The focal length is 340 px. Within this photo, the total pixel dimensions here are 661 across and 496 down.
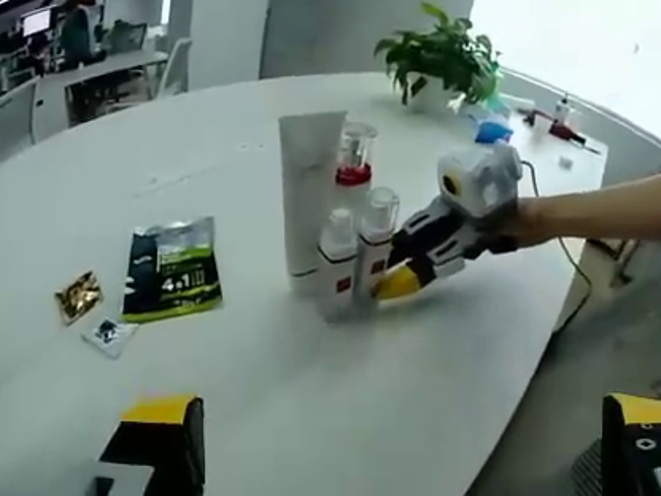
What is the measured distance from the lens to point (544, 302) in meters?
0.361

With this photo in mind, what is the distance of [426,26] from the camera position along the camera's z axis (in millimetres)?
2200

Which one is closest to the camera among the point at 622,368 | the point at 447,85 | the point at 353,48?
the point at 622,368

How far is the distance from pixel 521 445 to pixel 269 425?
0.722 feet

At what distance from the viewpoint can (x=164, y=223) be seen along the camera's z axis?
0.430 metres

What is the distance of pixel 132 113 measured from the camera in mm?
820

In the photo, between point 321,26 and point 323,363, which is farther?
point 321,26

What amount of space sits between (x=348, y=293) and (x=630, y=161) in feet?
7.802

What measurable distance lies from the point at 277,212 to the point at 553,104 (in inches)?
89.58

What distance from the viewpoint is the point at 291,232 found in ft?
0.995

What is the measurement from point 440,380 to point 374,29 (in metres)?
3.050

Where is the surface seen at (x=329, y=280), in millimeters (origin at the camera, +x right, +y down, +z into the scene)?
(-1, 28, 291)

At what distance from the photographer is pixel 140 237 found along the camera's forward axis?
0.396 metres

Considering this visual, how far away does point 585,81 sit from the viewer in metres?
1.584

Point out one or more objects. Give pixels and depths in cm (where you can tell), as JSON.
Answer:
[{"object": "green sachet", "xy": [172, 269], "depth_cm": 36.2}, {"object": "gold packet", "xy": [78, 294]}, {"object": "white table", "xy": [129, 170], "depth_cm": 54.5}, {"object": "red collar", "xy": [353, 174], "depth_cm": 29.9}, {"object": "potted plant", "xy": [444, 56], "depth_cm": 83.4}, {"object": "tall white tube", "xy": [307, 186], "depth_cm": 27.4}]

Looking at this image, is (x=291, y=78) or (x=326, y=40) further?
(x=326, y=40)

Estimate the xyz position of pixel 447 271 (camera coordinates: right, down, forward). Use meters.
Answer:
(0.116, 0.023, 0.322)

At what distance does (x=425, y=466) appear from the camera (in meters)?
0.215
